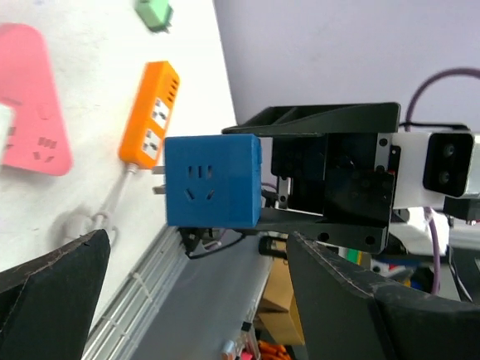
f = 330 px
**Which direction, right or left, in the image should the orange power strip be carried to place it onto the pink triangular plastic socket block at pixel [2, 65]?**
Left

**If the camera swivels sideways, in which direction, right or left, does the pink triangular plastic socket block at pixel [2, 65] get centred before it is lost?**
Left

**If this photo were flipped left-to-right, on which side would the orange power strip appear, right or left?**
Right

